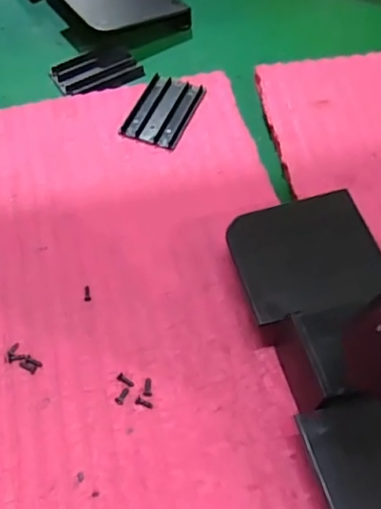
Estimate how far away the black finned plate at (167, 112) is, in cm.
34.9
